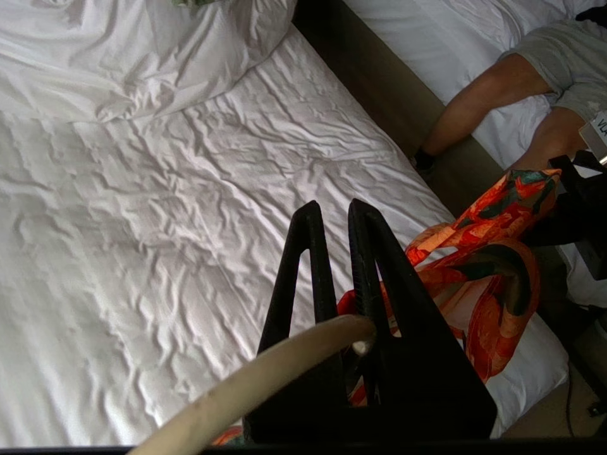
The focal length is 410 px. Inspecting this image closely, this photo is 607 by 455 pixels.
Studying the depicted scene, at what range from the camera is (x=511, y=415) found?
0.833 metres

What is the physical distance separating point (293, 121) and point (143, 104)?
0.374 meters

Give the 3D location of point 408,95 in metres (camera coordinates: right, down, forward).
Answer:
(0.463, -0.587, 1.845)

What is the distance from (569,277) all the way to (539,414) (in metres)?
0.463

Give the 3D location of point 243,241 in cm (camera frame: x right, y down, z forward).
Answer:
(-13.4, 3.0, 89.5)

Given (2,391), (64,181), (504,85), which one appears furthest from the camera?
(504,85)

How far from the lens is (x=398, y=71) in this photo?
1.826 m

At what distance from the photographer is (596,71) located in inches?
52.52

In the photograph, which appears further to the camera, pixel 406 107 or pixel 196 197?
pixel 406 107

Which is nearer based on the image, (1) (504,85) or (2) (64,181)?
(2) (64,181)

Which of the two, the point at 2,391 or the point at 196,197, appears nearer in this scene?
the point at 2,391

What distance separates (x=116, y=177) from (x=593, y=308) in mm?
1536

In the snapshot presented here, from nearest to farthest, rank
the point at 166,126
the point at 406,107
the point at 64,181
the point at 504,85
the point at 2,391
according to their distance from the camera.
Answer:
the point at 2,391 < the point at 64,181 < the point at 166,126 < the point at 504,85 < the point at 406,107

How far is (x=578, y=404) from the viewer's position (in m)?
1.425

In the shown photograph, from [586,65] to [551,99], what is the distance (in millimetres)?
141

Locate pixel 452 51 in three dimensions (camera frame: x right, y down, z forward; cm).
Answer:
(54.7, -64.9, 152.5)

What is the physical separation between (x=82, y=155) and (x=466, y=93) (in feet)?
4.017

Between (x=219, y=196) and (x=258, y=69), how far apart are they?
44.3cm

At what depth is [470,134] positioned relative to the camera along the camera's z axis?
1.588 m

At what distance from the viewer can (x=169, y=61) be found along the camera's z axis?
94.7 cm

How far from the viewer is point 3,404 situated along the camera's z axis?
66.4 cm

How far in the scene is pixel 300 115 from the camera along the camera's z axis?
43.54 inches

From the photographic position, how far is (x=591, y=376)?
1467 millimetres
